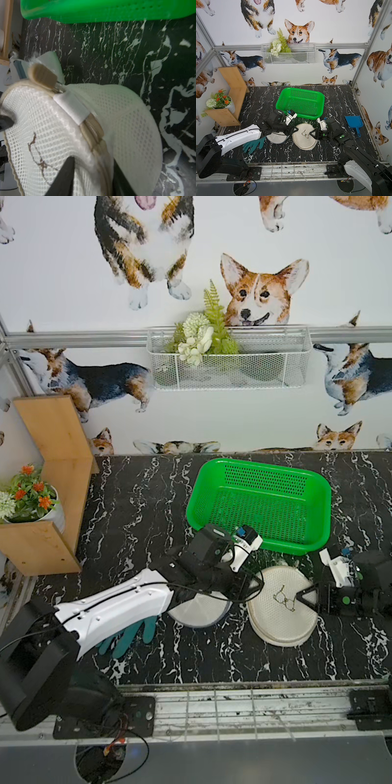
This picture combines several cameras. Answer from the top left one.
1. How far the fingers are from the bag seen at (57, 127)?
The fingertips are 4.1 cm from the bag seen at (57, 127).
